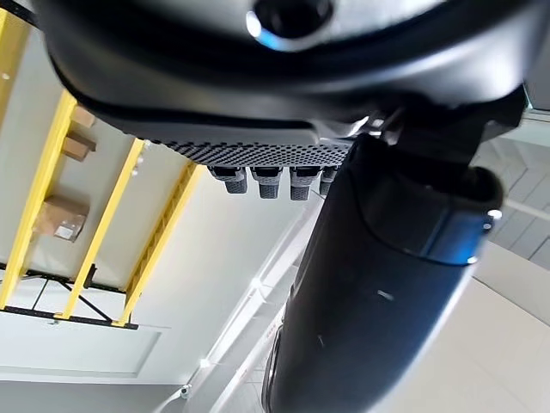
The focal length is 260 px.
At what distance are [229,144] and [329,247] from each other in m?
0.038

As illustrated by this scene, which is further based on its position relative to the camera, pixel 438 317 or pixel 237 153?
pixel 237 153

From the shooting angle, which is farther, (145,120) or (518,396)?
(518,396)

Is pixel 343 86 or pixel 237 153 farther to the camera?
pixel 237 153

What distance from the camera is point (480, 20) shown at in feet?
0.123

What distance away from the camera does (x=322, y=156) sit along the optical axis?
8.8 cm

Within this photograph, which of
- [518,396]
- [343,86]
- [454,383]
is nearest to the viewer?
[343,86]

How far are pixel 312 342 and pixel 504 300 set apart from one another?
169.3cm

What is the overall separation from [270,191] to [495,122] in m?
0.138

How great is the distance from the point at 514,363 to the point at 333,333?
165.3 cm

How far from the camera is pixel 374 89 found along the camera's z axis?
4.5cm

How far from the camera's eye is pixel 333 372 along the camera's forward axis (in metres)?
0.071

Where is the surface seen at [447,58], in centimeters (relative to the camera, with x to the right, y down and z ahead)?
(2.5, -2.4, 4.0)

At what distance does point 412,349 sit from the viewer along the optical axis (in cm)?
6.2

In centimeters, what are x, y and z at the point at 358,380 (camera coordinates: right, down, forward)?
(1.9, 4.4, 7.0)

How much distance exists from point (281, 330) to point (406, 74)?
0.250 feet

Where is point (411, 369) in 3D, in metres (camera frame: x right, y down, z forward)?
(0.031, 0.039, 0.066)

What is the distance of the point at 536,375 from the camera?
1.110 m

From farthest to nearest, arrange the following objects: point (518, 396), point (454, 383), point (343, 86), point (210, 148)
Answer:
point (454, 383) → point (518, 396) → point (210, 148) → point (343, 86)

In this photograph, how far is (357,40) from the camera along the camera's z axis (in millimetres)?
42

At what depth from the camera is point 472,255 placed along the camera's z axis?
5.3cm

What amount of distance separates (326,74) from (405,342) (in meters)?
0.060

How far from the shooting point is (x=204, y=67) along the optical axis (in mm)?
45
